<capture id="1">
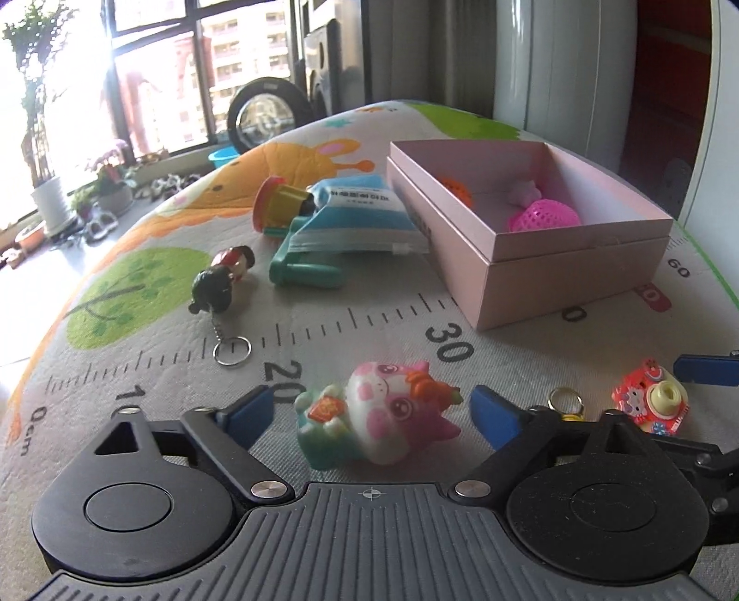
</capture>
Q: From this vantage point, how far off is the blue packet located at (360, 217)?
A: 24.7 cm
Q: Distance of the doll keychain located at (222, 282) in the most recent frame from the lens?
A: 21.7 cm
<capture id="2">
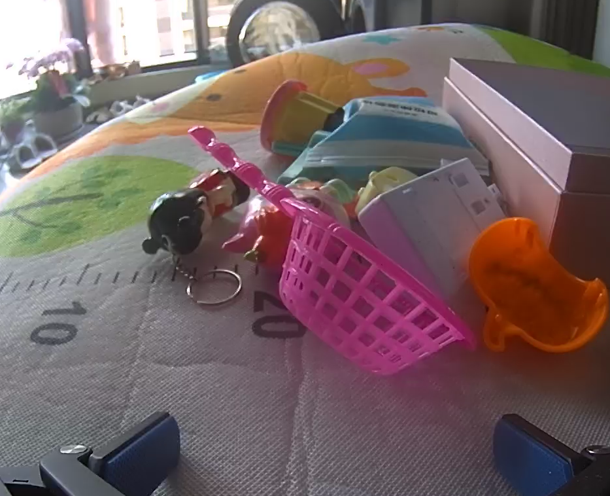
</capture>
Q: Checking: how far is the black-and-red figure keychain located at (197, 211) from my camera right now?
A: 23.4 cm
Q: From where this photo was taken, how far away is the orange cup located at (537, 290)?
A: 18.3 cm
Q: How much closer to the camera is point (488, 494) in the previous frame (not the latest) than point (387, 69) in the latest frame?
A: 43.0 cm
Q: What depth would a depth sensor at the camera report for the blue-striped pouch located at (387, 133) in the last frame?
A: 27.1 cm
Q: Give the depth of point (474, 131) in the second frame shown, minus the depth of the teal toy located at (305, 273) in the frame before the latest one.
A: 4.0 cm
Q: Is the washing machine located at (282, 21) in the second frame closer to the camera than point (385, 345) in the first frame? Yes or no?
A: No
